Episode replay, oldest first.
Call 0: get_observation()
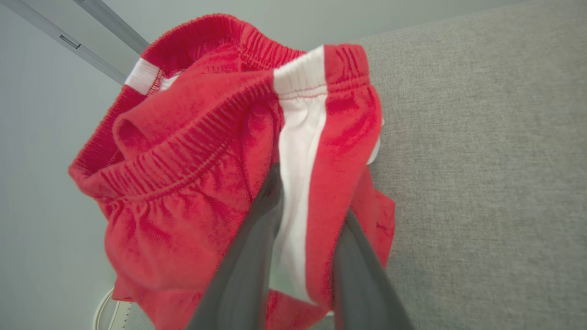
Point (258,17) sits 0.508 m from the camera.
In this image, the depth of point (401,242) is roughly 0.127 m.
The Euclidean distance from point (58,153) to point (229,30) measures 0.525 m.
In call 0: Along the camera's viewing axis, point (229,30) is 0.147 m out.
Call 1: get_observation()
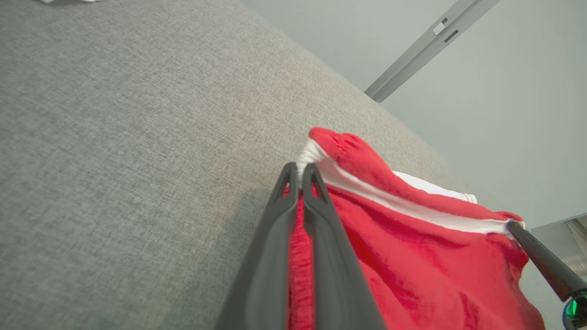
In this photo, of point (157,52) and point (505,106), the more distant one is point (505,106).
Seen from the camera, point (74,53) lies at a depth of 0.128 m.
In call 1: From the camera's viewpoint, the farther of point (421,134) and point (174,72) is point (421,134).
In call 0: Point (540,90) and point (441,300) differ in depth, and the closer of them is point (441,300).
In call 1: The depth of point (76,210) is 0.095 m.
